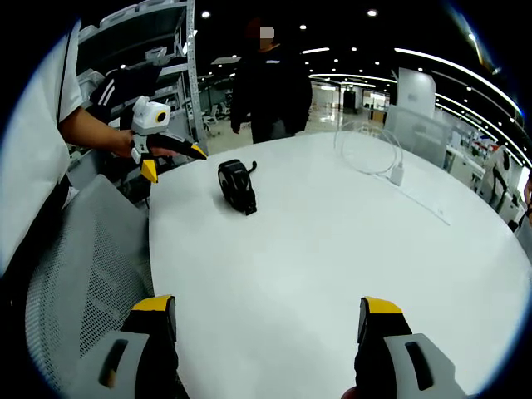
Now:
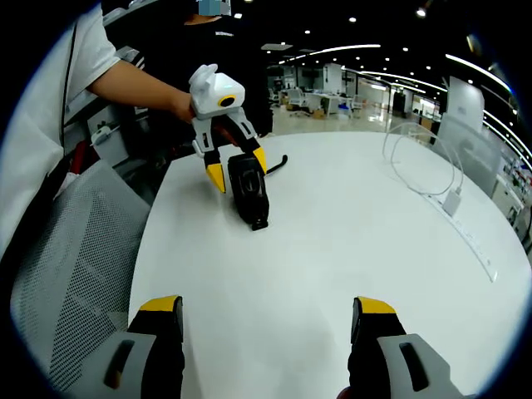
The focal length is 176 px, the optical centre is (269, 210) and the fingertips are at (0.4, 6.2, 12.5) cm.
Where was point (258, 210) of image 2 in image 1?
[248, 200]
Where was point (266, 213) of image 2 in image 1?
[254, 202]
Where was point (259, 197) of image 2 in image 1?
[247, 190]
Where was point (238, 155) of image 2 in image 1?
[226, 162]
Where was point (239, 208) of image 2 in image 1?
[232, 201]
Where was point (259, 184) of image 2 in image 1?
[247, 180]
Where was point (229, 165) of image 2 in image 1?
[220, 169]
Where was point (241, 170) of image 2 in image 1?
[232, 171]
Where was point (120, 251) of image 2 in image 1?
[129, 256]
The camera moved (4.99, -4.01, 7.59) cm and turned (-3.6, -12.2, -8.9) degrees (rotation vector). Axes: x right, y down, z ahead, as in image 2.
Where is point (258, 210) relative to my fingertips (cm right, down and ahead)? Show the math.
Match in image 1: (248, 200)
Lens distortion: small
Without the rotation = (248, 200) rotated by (3.6, 12.2, 8.9) degrees = (288, 189)
Parallax in x = 288 - 258 = 30 px
Pixels from centre = 288 - 269 = 19 px
Depth = (focal length · move right - pixels from centre · move ahead) / parallax = (176 · 4.99 - 19 · 7.59) / 30 = (878.24 - 144.21) / 30 = 734.03 / 30 = 24.5 cm
Right of the camera = (x - centre x) · depth / focal length = (258 - 269) · 24.5 / 176 = -1.5 cm
Down from the camera = (y - centre y) · depth / focal length = (210 - 210) · 24.5 / 176 = 0.0 cm
Offset = (right, down, depth) - fingertips = (-1.5, 0.0, 24.5) - (0.4, 6.2, 12.5) = (-1.9, -6.2, 12.0) cm
Between the fingers? no
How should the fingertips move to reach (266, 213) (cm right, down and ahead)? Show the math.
Match in image 1: (254, 202)
Lens distortion: small
Without the rotation = (254, 202) rotated by (3.6, 12.2, 8.9) degrees = (294, 191)
Parallax in x = 294 - 266 = 28 px
Pixels from centre = 294 - 269 = 25 px
Depth = (focal length · move right - pixels from centre · move ahead) / parallax = (176 · 4.99 - 25 · 7.59) / 28 = (878.24 - 189.75) / 28 = 688.49 / 28 = 24.6 cm
Right of the camera = (x - centre x) · depth / focal length = (266 - 269) · 24.6 / 176 = -0.4 cm
Down from the camera = (y - centre y) · depth / focal length = (213 - 210) · 24.6 / 176 = 0.4 cm
Offset = (right, down, depth) - fingertips = (-0.4, 0.4, 24.6) - (0.4, 6.2, 12.5) = (-0.8, -5.8, 12.1) cm
Between the fingers? no
